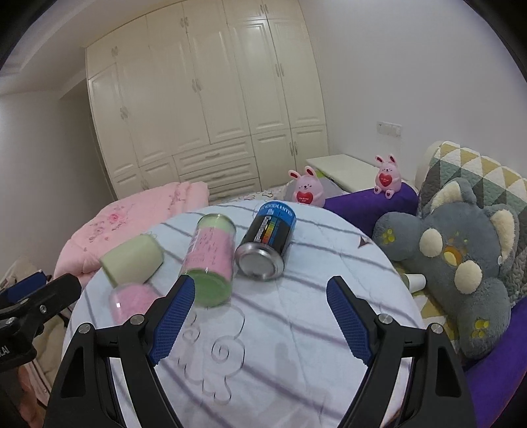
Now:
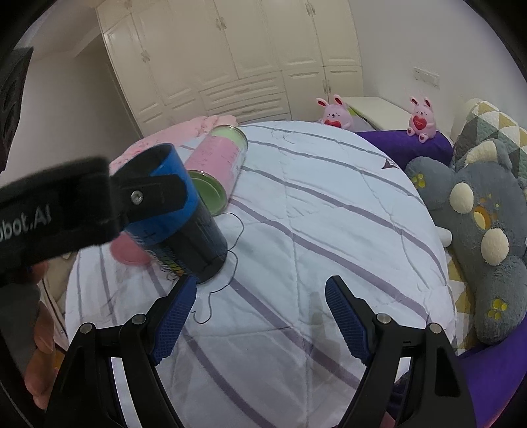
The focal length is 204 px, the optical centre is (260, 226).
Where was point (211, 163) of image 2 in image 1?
[212, 261]
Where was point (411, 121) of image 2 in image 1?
[377, 180]
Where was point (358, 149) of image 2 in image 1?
[335, 230]
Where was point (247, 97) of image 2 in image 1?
[218, 163]
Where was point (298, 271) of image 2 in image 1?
[300, 351]
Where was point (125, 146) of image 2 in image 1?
[99, 204]
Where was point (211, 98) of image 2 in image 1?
[183, 163]
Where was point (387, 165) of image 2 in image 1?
[362, 242]
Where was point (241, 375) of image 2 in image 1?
out of view
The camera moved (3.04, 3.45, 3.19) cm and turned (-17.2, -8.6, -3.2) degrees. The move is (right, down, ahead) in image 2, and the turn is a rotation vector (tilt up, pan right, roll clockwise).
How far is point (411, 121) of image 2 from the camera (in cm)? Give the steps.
Match in image 1: (377, 180)
Lens distortion: too large to triangulate
Depth by eye ≈ 50.1 cm
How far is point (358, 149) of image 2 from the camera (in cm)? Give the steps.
Match in image 1: (335, 230)
Lens distortion: too large to triangulate
Depth by eye ≈ 25.7 cm
